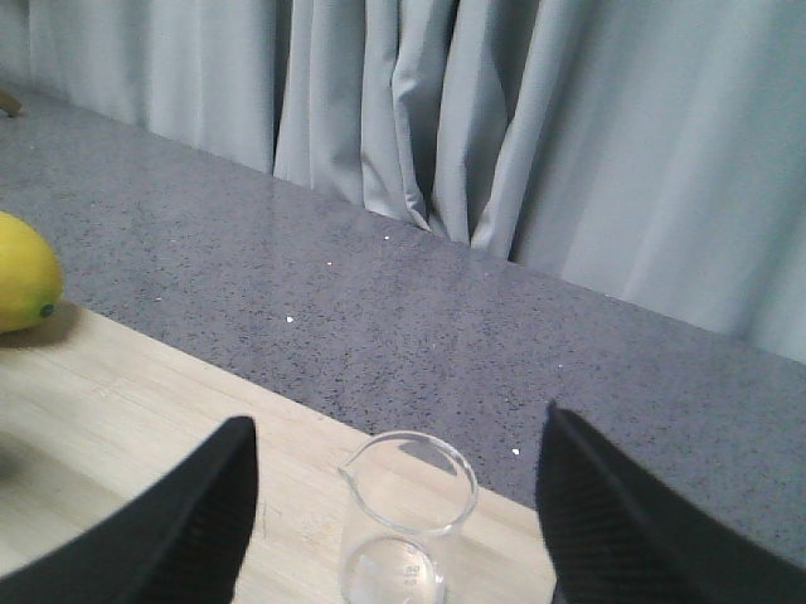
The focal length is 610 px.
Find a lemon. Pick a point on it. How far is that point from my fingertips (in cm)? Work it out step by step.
Where the fingertips would meet: pixel (410, 455), depth ≈ 11.7 cm
Lemon: pixel (29, 264), depth ≈ 33.4 cm
Forward = object depth − fingertip depth = 33.4 − 11.7 = 21.7 cm
Right of the fingertips ≈ -20.3 cm
Down from the fingertips ≈ -4.4 cm
Total distance = √(forward² + right² + down²) = √(21.7² + (-20.3)² + (-4.4)²) = 30.0 cm
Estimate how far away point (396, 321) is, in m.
0.47
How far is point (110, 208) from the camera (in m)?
0.56
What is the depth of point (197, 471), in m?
0.09
